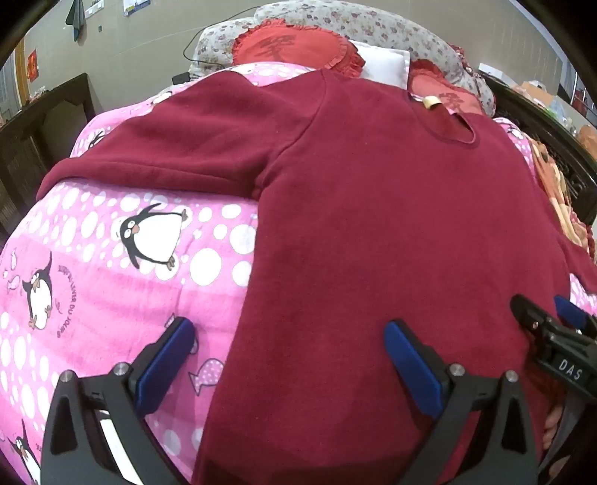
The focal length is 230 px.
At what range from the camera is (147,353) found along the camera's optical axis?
72 mm

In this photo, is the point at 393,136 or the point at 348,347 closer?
the point at 348,347

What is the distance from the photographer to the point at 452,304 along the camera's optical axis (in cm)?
10.5

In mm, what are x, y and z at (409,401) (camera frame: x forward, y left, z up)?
(79, -56, -68)

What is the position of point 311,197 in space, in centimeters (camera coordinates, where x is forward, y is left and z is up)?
(13.4, -1.4, 3.5)

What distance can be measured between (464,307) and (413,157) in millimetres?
129

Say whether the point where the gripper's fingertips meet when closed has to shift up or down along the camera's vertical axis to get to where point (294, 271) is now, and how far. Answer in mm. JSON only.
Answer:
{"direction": "up", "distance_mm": 27}

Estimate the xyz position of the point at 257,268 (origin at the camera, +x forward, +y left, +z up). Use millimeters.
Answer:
(113, 16, -7)

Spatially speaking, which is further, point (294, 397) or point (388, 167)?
point (388, 167)

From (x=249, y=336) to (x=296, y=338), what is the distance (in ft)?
0.067

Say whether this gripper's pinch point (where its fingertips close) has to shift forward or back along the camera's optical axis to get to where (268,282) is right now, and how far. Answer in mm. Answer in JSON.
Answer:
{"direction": "back", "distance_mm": 22}

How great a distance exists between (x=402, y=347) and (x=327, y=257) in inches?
2.35

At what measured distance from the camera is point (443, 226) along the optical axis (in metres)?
0.134

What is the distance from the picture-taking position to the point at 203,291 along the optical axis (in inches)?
4.57

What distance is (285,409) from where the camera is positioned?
0.077m

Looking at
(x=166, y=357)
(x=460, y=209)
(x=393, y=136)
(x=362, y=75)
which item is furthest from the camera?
(x=362, y=75)

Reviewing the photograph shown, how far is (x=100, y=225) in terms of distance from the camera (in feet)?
0.419

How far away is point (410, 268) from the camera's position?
11.8cm

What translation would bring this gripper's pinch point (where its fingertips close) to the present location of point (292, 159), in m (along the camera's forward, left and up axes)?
(0.014, -0.003, 0.099)

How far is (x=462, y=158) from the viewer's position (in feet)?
0.535

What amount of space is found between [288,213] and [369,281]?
0.058m

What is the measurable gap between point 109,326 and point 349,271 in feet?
0.453

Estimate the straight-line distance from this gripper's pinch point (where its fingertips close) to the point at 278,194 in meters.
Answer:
0.071

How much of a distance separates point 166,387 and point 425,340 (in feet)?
0.398

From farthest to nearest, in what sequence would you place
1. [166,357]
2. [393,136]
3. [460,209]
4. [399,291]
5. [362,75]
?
[362,75] → [393,136] → [460,209] → [399,291] → [166,357]

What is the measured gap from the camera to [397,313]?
0.103m

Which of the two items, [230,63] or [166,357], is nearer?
[166,357]
